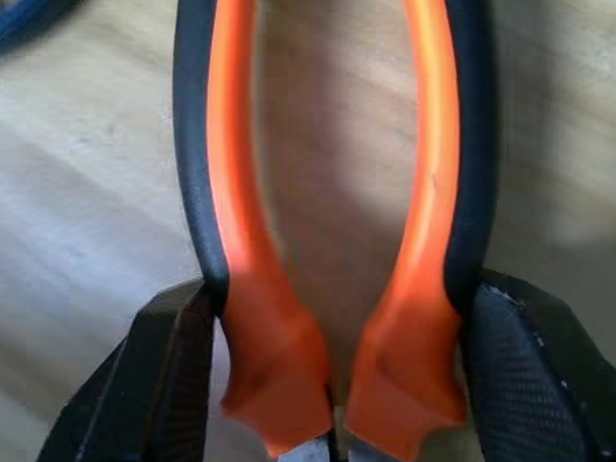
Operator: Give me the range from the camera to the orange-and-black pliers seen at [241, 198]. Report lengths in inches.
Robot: From where the picture was taken, the orange-and-black pliers seen at [241, 198] is about 3.4 in away.
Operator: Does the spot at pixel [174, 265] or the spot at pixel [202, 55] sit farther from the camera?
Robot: Of the spot at pixel [174, 265] and the spot at pixel [202, 55], the more distant from the viewpoint is the spot at pixel [174, 265].
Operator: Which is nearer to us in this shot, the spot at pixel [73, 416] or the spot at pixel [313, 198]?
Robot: In the comparison between the spot at pixel [73, 416] and the spot at pixel [313, 198], the closer to the camera is the spot at pixel [73, 416].
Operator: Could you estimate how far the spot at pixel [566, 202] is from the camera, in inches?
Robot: The camera sees the spot at pixel [566, 202] at a depth of 3.9 in.
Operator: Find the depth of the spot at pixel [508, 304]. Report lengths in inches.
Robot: In this image, the depth of the spot at pixel [508, 304] is roughly 3.1 in.
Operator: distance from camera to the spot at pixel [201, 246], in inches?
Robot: The camera sees the spot at pixel [201, 246] at a depth of 3.5 in.
